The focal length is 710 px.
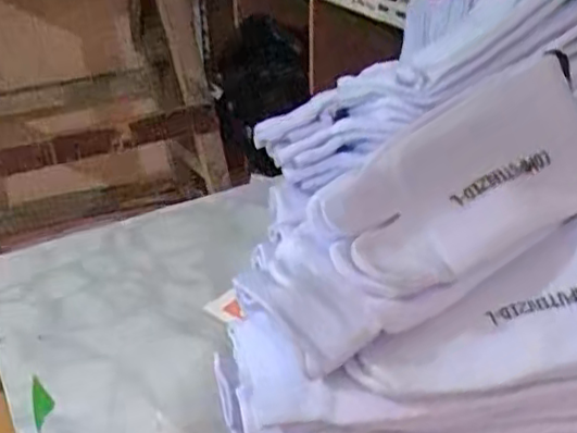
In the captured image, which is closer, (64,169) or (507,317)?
(507,317)

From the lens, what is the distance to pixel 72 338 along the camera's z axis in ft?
1.691

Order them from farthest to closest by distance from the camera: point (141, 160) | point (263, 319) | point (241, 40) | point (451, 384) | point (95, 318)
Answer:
1. point (141, 160)
2. point (241, 40)
3. point (95, 318)
4. point (263, 319)
5. point (451, 384)

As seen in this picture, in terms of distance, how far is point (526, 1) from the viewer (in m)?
0.365

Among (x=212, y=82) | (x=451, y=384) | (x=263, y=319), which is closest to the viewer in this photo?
(x=451, y=384)

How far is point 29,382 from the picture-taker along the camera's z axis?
474 millimetres

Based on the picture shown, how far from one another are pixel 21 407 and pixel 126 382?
0.217 ft

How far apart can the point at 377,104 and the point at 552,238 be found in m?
0.108

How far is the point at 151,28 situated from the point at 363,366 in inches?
37.77

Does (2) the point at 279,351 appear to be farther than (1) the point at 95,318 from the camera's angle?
No

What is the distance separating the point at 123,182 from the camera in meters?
1.757

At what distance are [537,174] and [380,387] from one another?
127 mm

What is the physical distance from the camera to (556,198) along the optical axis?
0.329 m

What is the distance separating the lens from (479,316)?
30.6 centimetres

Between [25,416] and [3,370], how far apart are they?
0.059 m

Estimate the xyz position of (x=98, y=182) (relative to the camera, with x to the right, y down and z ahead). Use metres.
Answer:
(-0.453, -0.082, 1.724)

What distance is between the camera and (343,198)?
1.066 feet

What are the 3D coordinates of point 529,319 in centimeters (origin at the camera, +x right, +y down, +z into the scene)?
(10.3, 4.4, 30.2)

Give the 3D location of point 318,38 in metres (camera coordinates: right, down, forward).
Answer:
(0.052, -0.301, 1.211)

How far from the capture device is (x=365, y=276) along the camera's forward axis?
304 mm

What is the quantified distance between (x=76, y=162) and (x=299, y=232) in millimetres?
1329

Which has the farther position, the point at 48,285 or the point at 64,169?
the point at 64,169

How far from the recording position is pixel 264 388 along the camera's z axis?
12.73 inches
